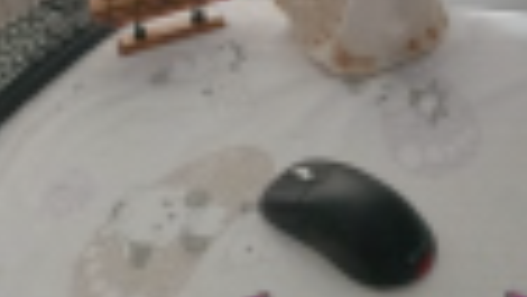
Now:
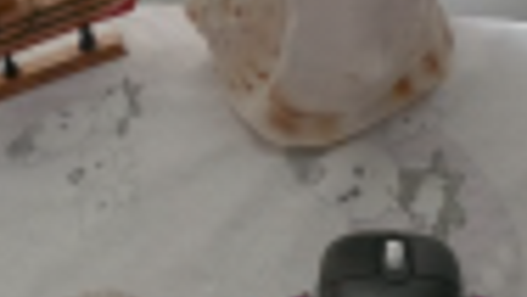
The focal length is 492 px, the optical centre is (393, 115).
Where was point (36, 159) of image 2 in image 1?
[174, 85]
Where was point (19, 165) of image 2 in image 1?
[161, 88]
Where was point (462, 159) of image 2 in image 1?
[448, 86]
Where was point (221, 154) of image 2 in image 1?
[303, 80]
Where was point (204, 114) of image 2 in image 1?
[289, 60]
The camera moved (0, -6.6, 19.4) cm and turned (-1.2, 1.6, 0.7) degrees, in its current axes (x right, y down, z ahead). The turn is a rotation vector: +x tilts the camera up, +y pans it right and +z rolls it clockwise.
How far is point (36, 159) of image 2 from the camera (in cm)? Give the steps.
Same point in image 1: (174, 85)
Lens distortion: too large to triangulate
Estimated depth ≈ 25.2 cm
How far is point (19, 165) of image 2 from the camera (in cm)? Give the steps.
Same point in image 1: (161, 88)
Lens distortion: too large to triangulate
Estimated depth ≈ 24.6 cm
